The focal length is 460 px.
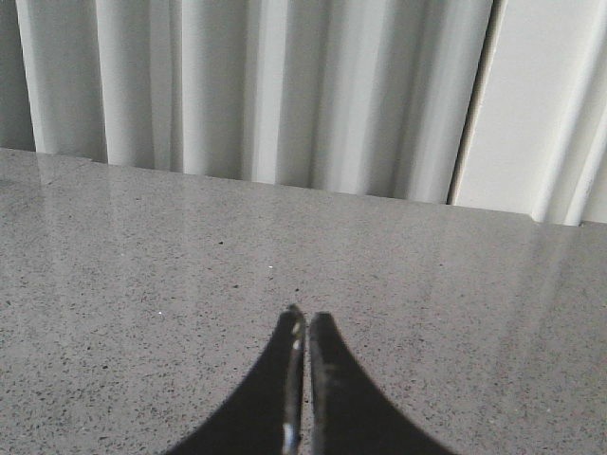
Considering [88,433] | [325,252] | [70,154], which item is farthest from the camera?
[70,154]

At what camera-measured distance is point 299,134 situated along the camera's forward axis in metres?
0.70

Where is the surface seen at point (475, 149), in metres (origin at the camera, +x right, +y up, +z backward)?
(0.241, 0.097, -0.667)

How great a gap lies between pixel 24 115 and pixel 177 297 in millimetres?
518

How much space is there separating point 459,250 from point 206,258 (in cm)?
30.3

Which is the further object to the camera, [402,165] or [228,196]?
[402,165]

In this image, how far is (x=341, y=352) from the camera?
9.1 cm

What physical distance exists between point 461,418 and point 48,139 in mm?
715

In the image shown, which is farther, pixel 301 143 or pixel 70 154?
pixel 70 154

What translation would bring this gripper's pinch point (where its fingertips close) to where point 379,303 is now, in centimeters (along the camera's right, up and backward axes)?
(6.9, -5.2, -33.1)

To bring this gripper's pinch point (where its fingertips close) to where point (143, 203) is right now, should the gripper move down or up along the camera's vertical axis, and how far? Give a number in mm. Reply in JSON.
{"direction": "up", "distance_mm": 50}

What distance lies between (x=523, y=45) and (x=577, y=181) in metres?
0.20

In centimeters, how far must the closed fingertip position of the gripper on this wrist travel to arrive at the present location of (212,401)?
23.5

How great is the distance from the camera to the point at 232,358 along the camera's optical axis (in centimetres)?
36.2

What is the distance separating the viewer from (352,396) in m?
0.08

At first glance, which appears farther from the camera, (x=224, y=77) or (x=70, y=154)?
(x=70, y=154)

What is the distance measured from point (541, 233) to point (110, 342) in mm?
553

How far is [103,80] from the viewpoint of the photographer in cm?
69.3

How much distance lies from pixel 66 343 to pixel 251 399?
1.123ft

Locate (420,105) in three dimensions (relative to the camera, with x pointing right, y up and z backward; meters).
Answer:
(0.165, 0.162, -0.678)

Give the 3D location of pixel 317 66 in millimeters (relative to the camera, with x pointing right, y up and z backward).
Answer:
(14, 216, -669)

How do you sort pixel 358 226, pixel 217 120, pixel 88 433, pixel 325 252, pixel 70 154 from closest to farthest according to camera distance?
pixel 88 433
pixel 325 252
pixel 358 226
pixel 217 120
pixel 70 154

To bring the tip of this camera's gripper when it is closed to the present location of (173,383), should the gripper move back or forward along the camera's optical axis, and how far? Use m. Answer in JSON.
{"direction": "forward", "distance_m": 0.216}

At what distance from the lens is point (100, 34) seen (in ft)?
2.18

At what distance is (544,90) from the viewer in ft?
2.04

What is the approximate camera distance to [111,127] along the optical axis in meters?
0.72

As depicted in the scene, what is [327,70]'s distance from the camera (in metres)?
0.67
